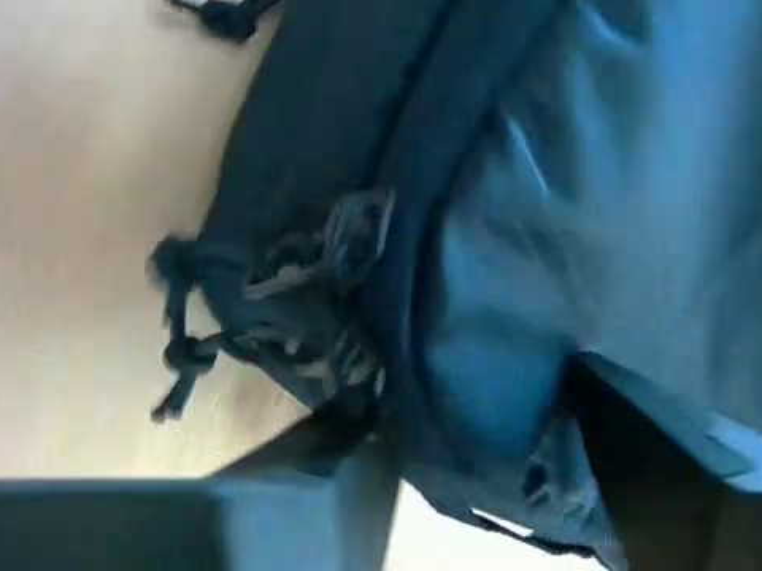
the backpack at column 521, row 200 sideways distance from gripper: 3 mm to the right
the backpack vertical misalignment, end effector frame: 38 mm up
